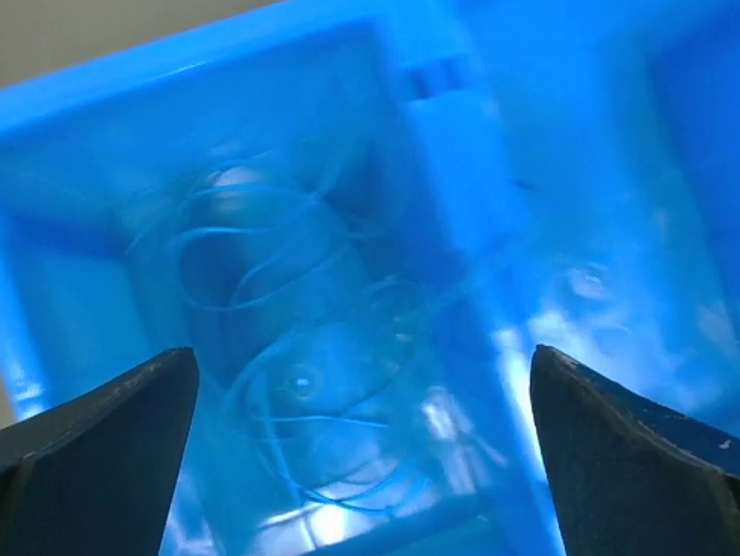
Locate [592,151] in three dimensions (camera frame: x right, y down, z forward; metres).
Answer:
(0.112, -0.064, 0.300)

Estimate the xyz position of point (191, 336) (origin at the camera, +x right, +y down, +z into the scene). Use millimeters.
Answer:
(-86, 28, 281)

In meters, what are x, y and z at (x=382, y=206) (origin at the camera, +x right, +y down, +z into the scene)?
(0.006, -0.034, 0.283)

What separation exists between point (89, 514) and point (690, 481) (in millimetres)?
88

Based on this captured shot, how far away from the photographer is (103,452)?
0.096 metres

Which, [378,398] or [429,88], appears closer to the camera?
[429,88]

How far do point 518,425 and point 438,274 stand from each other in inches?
2.41

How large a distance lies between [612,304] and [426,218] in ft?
0.465

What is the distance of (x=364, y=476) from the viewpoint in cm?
28.5

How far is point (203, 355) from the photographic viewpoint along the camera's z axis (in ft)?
0.922

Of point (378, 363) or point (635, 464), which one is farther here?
point (378, 363)

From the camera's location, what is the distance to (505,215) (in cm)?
18.4

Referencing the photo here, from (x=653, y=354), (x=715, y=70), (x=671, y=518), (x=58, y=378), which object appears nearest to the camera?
(x=671, y=518)

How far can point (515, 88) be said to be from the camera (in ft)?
0.972

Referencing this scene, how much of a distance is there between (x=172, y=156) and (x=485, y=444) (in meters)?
0.177

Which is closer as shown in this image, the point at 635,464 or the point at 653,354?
the point at 635,464

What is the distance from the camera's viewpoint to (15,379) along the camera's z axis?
0.169 m

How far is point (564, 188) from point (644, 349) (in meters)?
0.091

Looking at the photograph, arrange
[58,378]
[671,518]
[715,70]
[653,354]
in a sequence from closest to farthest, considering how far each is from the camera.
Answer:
[671,518] → [58,378] → [715,70] → [653,354]

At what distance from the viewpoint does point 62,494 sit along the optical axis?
0.083 metres

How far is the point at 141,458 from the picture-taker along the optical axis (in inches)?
4.39

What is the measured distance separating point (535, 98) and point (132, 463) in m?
0.260

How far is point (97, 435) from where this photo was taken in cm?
9.4
